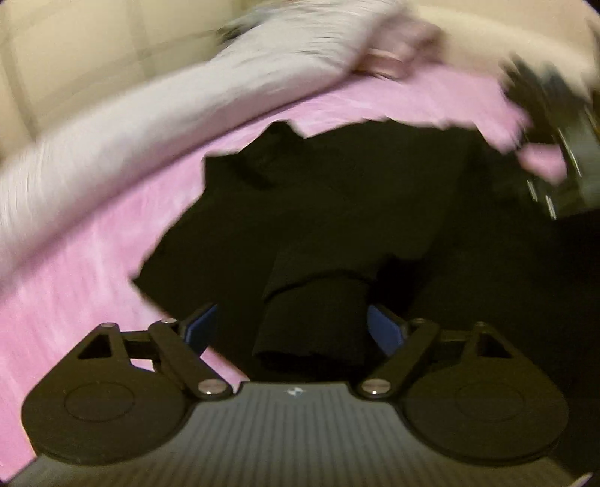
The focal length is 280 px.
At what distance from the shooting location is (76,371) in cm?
5.3

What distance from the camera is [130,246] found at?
1.096 feet

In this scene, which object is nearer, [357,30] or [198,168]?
[198,168]

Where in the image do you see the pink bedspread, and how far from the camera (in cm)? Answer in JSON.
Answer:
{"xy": [93, 262], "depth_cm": 32.2}

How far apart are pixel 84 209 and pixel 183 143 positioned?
22.1 cm

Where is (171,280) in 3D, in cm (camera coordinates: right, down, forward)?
(-12.6, 4.1, 26.3)

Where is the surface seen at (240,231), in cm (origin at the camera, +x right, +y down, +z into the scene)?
(-6.1, -0.9, 30.6)

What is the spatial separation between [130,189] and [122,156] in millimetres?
62

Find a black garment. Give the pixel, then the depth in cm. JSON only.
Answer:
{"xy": [337, 195], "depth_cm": 33.6}

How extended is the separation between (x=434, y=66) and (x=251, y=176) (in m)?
1.03

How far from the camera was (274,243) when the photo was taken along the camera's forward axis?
0.947 feet

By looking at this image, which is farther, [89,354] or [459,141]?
[459,141]

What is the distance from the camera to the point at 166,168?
0.47m

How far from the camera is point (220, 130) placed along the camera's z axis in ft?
1.71

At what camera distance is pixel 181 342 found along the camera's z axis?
8.2cm

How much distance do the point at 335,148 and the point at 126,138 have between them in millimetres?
366

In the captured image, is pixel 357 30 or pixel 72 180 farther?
pixel 357 30

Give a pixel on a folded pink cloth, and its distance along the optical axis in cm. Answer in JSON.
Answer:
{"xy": [394, 52], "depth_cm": 70.0}

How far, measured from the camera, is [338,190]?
13.65 inches

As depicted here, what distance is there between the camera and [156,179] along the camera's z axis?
0.45 metres
